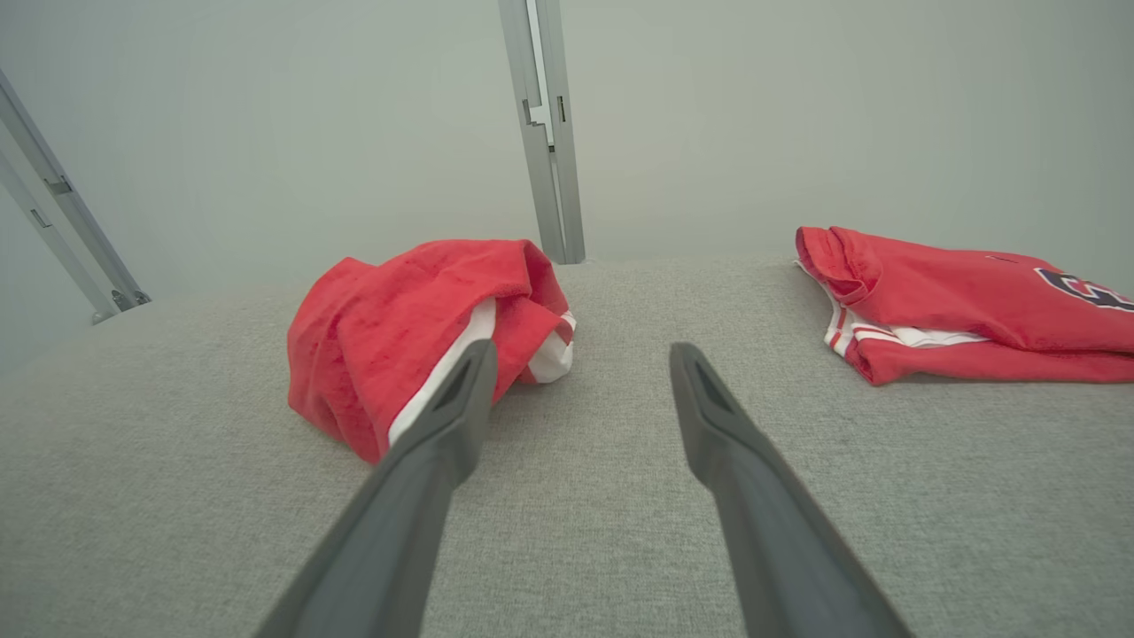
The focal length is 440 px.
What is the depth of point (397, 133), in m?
0.711
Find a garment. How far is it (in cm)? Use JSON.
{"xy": [392, 317], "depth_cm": 21.9}
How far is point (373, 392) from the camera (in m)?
0.200
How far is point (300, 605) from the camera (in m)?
0.051
